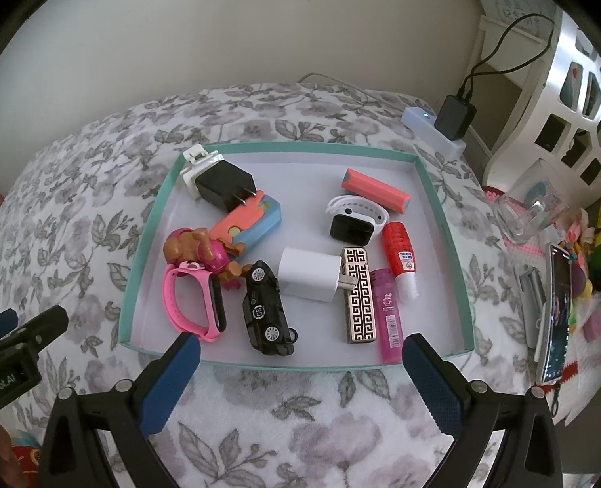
What's the distance from my viewpoint to the patterned lighter at (357, 296)? Answer in a sentence.
Answer: Relative to the camera, the patterned lighter at (357, 296) sits at a depth of 18.7 centimeters.
Is the white plug block at (308, 276) or the teal tray at (144, 237) the nearer one? Answer in a sentence.
Answer: Between the white plug block at (308, 276) and the teal tray at (144, 237), the lens is nearest to the white plug block.
How far is the pink lighter at (390, 320) from me, looking through this camera? Answer in a sentence.
Answer: The image puts the pink lighter at (390, 320) at a depth of 18.1 centimeters.
Tell me how far it is between the pink lighter at (390, 320) and the patterned lighter at (357, 296). Answer in a sentence.
Answer: Measured point to point, the pink lighter at (390, 320) and the patterned lighter at (357, 296) are 3.4 centimeters apart.
Determine whether the spot at pixel (239, 205) or the black toy car at (266, 308) is closer to the camera. Answer in a sentence.
Answer: Of the spot at pixel (239, 205) and the black toy car at (266, 308), the lower depth value goes to the black toy car at (266, 308).
